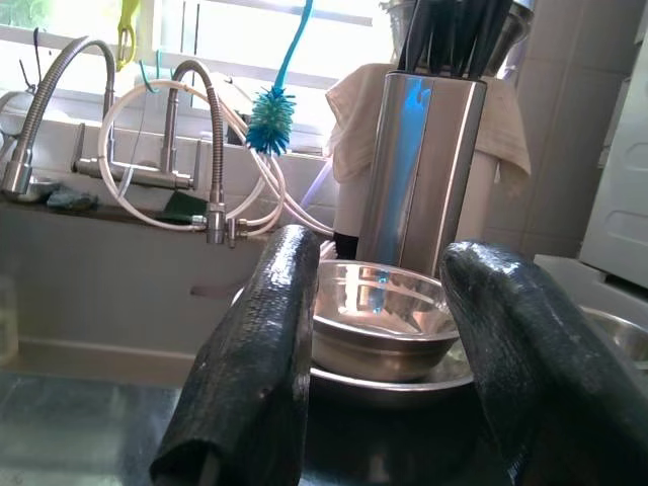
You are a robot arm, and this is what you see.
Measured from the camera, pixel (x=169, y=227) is 599 millimeters away.
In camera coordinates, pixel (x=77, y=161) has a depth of 606 millimeters.
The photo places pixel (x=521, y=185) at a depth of 547 millimeters.
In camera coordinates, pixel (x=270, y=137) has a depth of 516 millimeters.
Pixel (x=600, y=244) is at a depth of 526 millimeters.
